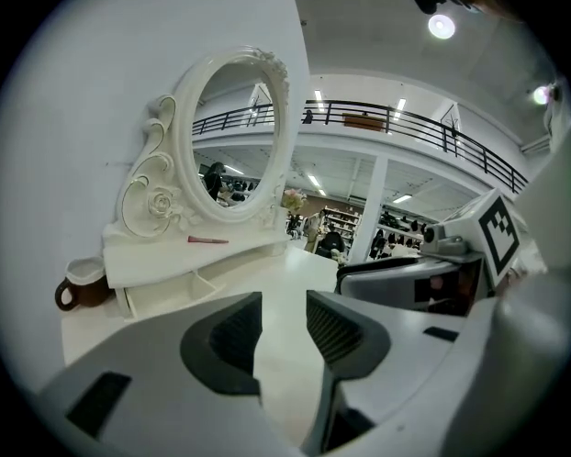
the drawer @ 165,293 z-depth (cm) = 20.0
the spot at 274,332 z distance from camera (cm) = 24.8
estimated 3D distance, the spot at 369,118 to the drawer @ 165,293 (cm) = 372.2
